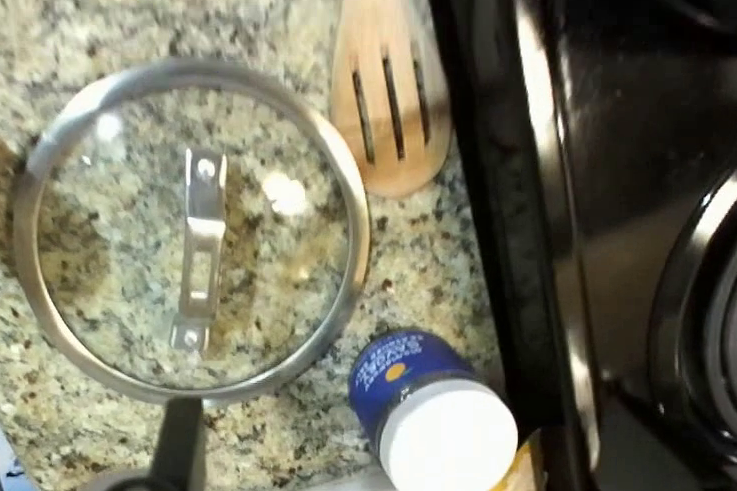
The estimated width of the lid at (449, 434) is 6.1 cm.
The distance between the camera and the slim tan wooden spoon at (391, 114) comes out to 34.7 cm.
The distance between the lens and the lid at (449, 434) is 33.2 cm.
